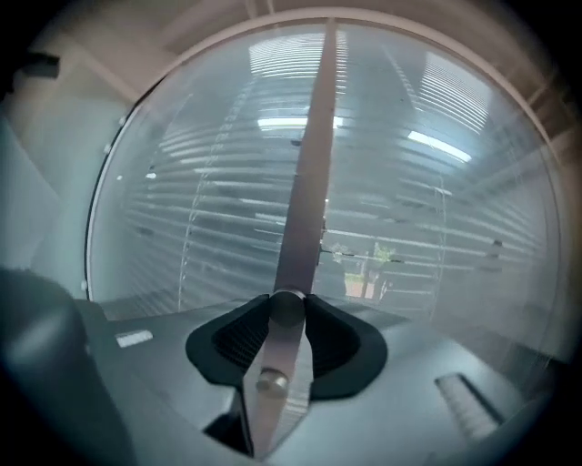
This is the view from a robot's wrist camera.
Is the distance from the camera to pixel [164, 256] smaller than the distance from the camera to the small round knob at [286, 308]?
no
Tell which is farther away: pixel [174, 298] or pixel [179, 122].
pixel [179, 122]
please estimate depth for pixel [223, 112]
9.1 inches
Please verify whether the lens is less than 4 inches from pixel [231, 145].
no
What's farther from the viewpoint: pixel [161, 234] or pixel [357, 183]?
pixel [161, 234]
Tell me how far it is between the small round knob at [286, 308] and pixel [357, 183].
6.4 inches
